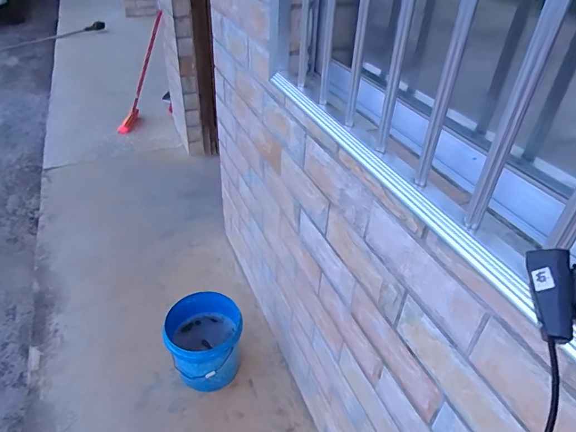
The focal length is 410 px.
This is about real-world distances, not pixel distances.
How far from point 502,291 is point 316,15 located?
2.458 feet

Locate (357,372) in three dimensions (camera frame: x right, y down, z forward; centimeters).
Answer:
(16.2, 36.6, 95.6)

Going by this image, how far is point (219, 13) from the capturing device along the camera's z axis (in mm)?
1356

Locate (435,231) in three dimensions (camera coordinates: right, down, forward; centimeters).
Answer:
(22.3, 2.3, 61.5)

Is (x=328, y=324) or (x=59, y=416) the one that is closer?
(x=328, y=324)

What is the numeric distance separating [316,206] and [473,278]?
0.474 metres

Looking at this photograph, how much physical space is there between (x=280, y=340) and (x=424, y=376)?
807 mm

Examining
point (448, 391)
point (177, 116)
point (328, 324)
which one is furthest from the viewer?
point (177, 116)

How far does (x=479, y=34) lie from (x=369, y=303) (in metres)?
0.554

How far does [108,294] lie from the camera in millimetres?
1681

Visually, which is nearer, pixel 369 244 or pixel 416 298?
pixel 416 298

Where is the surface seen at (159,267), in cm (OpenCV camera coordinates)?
(-57.0, 22.8, 180.7)

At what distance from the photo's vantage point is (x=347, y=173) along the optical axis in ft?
2.652

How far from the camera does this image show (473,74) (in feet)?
2.628

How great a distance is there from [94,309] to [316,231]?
1.094 meters

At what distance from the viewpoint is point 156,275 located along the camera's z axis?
5.794 ft

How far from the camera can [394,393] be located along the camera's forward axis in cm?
81.8

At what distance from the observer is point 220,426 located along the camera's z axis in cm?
129.1

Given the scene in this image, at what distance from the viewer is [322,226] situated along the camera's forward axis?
95.9 centimetres

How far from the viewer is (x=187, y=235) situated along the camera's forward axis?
1.949 metres

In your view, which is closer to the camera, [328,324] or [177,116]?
[328,324]

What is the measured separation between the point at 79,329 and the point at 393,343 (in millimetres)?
1262

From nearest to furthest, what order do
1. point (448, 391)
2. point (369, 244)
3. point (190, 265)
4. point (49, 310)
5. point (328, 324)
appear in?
point (448, 391)
point (369, 244)
point (328, 324)
point (49, 310)
point (190, 265)
